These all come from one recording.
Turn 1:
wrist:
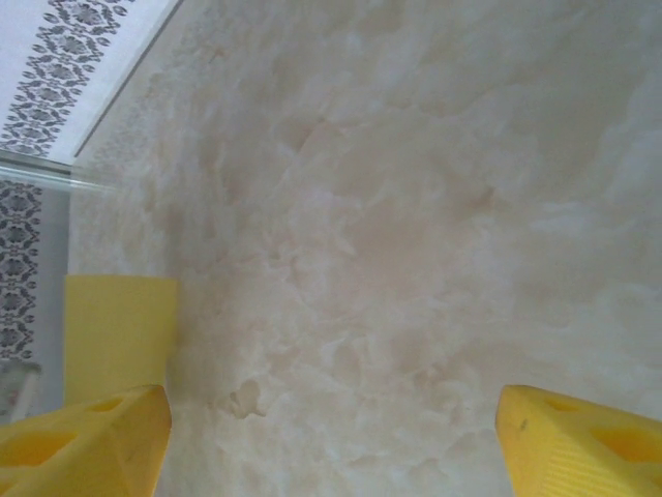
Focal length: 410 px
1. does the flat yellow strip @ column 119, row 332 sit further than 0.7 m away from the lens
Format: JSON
{"estimate": false}
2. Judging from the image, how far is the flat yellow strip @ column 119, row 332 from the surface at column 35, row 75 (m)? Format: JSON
{"estimate_m": 0.428}
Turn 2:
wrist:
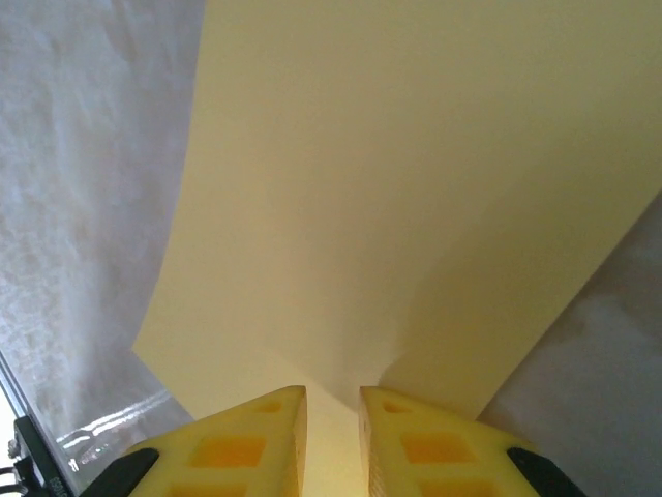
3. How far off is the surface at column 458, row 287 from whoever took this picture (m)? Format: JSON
{"estimate_m": 0.079}
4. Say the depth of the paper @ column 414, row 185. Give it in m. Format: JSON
{"estimate_m": 0.081}
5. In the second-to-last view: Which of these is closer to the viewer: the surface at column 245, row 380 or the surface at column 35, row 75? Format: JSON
{"estimate": "surface at column 245, row 380"}
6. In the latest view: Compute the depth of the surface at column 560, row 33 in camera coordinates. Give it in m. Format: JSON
{"estimate_m": 0.062}
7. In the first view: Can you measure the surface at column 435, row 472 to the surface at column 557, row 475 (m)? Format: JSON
{"estimate_m": 0.137}
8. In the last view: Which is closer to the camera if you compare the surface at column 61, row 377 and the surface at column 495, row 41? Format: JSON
{"estimate": "surface at column 495, row 41"}
